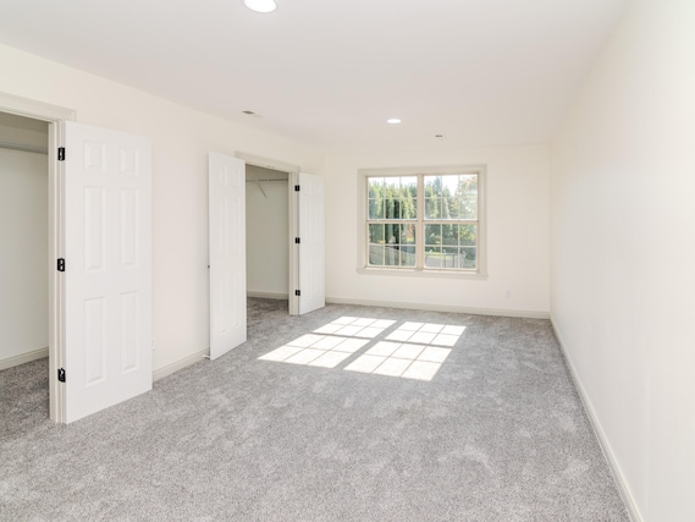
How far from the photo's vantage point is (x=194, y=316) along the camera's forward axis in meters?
4.21

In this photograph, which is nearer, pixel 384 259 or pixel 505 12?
pixel 505 12

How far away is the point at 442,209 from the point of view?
6.70 metres

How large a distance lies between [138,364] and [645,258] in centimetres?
344

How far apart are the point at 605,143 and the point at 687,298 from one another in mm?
1527

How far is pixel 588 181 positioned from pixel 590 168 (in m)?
0.13

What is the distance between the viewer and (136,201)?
11.0 feet

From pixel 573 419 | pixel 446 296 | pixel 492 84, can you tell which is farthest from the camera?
pixel 446 296

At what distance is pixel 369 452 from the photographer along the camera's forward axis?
8.25 ft

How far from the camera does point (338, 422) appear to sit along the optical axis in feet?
9.55

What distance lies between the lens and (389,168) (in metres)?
6.77

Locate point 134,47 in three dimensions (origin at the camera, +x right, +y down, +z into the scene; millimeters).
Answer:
(-1326, -1334, 2705)

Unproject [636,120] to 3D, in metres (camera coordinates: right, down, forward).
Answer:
(1.33, -0.65, 1.97)

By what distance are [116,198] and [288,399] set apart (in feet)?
6.46

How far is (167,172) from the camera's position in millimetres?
3845

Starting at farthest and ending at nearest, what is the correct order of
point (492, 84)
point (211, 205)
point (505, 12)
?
1. point (211, 205)
2. point (492, 84)
3. point (505, 12)

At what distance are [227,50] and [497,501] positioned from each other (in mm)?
2981

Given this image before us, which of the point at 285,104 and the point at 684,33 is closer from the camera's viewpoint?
the point at 684,33

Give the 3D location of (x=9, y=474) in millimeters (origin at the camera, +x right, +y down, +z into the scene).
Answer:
(-1796, 1135, 2308)

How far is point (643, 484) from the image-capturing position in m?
1.82

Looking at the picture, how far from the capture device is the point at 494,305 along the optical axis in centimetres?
630

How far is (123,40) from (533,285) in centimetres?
554

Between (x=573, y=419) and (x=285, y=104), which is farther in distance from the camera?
(x=285, y=104)
